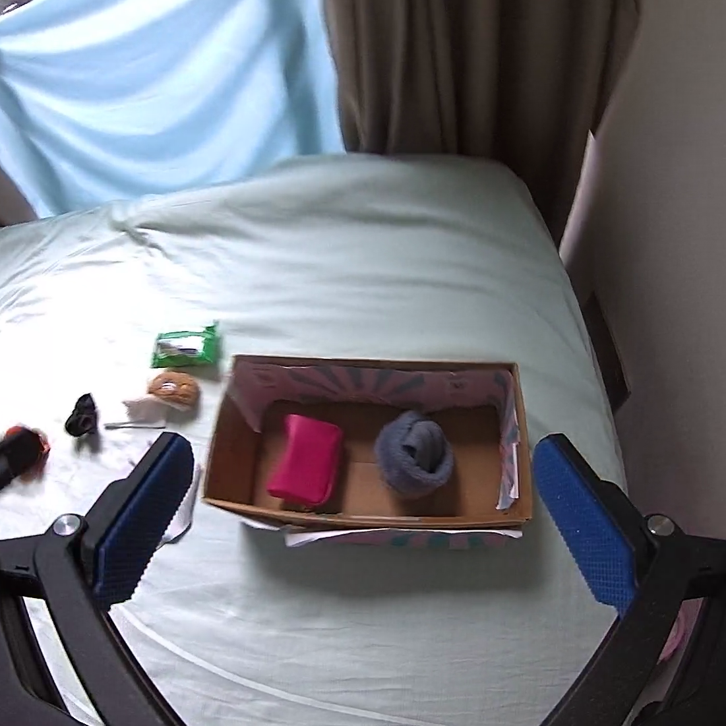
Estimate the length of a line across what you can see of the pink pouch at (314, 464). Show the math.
Real size ≈ 6.6 cm
Edges: (278, 455), (340, 471)
Size in pixels = sqrt((340 - 278)^2 + (471 - 455)^2) = 64 px
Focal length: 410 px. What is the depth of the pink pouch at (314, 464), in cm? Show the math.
Distance = focal length * real size / size in pixels = 410 * 6.6 / 64 = 42.3 cm
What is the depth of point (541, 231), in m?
0.602
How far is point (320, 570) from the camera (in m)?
0.365
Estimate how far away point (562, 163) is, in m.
0.707
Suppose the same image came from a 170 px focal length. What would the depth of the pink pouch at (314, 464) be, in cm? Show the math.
Distance = focal length * real size / size in pixels = 170 * 6.6 / 64 = 17.5 cm
